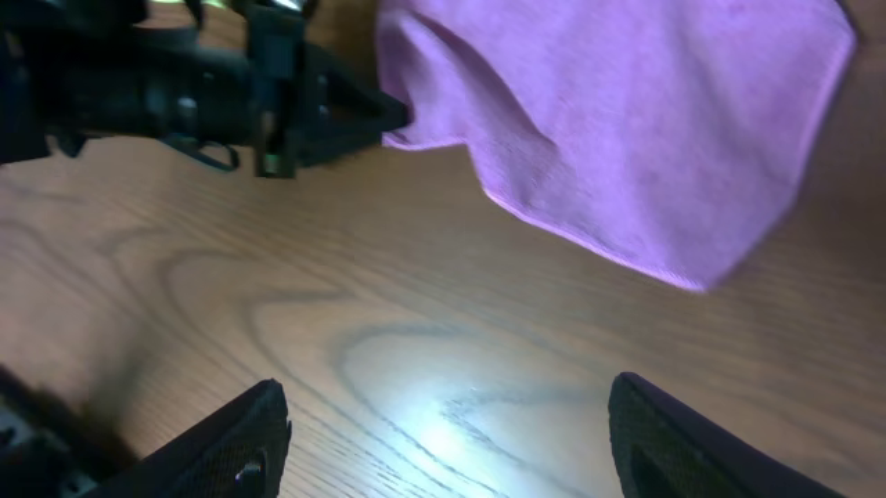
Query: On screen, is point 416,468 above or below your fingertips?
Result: In the photo, point 416,468 is below the fingertips.
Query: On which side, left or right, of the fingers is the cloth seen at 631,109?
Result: Right for the cloth seen at 631,109.
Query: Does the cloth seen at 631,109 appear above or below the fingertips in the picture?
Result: In the picture, the cloth seen at 631,109 is above the fingertips.
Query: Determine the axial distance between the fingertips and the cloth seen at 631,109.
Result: Approximately 195 millimeters.
